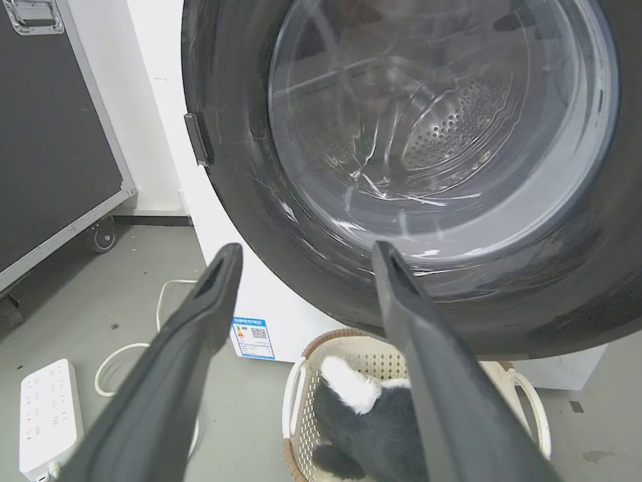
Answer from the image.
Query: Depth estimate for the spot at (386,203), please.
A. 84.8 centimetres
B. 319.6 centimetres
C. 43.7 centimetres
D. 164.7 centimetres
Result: C
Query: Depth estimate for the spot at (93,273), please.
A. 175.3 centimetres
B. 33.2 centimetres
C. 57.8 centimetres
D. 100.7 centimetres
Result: D
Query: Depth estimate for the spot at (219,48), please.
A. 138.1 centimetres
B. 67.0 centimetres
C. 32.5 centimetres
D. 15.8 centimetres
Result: C
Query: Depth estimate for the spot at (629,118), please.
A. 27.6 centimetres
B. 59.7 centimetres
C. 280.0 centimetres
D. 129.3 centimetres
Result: A
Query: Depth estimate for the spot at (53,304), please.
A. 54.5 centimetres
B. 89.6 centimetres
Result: B
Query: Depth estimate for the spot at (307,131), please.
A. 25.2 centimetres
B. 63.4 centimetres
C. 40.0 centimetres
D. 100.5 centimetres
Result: C
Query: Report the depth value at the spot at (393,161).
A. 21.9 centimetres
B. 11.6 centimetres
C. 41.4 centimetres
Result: C
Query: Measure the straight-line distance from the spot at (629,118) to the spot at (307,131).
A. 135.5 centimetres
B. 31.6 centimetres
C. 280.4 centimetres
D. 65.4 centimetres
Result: B
